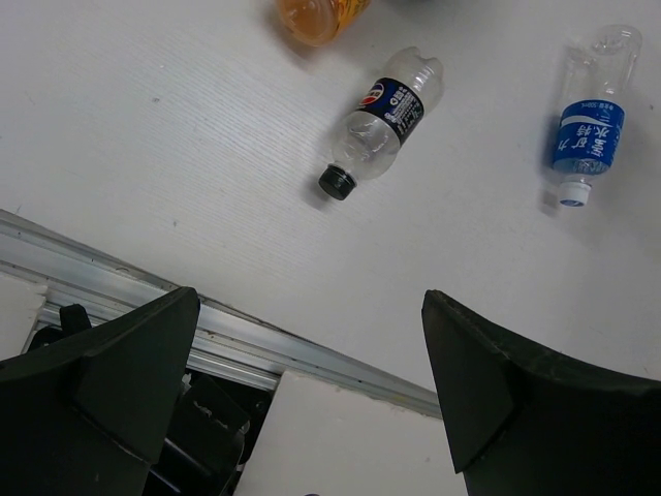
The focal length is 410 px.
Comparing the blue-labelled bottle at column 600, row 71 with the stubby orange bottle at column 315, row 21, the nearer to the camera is the stubby orange bottle.
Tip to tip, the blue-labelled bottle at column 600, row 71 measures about 22.2 cm.
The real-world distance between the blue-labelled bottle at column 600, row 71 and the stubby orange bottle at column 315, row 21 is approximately 38.0 cm.
